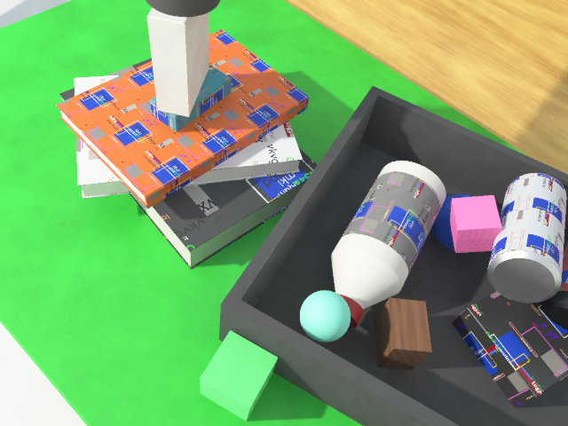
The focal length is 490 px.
<question>Please tell me the depth of the box located at 177,59 as seen from the camera. I need it in centimetres. Number only.</question>
<answer>39.2</answer>
<question>Does the ball located at 325,316 lie beyond 20 cm of the camera?</question>
<answer>yep</answer>
<question>Using depth, how far is the box located at 177,59 from the ball located at 325,316? I need it in centimetres. Number only.</question>
<answer>23.3</answer>
<question>Tell which is farther away: pixel 404,414 or the block located at 402,334.</question>
<answer>block located at 402,334</answer>
<question>camera to the bottle located at 386,235 distance pls
I need it in centimetres. Number only.</question>
<answer>41.4</answer>
<question>What distance separates pixel 228,142 from the camera? I need it in centimetres. Number only.</question>
<answer>45.8</answer>
